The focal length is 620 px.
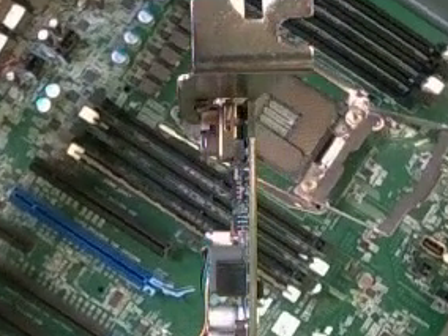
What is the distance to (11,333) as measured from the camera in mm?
335

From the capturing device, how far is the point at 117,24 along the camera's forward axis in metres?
0.351

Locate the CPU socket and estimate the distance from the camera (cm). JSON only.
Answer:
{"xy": [309, 134], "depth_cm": 34.9}

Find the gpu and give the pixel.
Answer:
(242, 231)

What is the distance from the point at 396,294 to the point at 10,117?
238mm

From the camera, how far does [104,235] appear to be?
343mm

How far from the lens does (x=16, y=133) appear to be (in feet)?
1.130

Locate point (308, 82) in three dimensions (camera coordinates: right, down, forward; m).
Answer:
(0.046, -0.047, 0.354)

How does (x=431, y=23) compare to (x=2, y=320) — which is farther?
(x=431, y=23)

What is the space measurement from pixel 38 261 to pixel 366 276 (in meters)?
0.183

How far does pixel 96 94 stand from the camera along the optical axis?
34.5cm

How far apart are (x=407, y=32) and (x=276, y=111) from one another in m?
0.083

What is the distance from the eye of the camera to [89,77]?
34.8 cm

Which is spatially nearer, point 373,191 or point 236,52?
point 236,52

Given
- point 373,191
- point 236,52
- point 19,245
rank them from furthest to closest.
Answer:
point 373,191 → point 19,245 → point 236,52

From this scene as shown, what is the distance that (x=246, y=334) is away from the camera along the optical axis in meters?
0.141

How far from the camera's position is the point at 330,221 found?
34.9 cm

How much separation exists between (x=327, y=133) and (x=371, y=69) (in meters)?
0.042

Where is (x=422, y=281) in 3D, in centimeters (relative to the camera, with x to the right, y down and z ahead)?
(10.9, 6.3, 34.9)
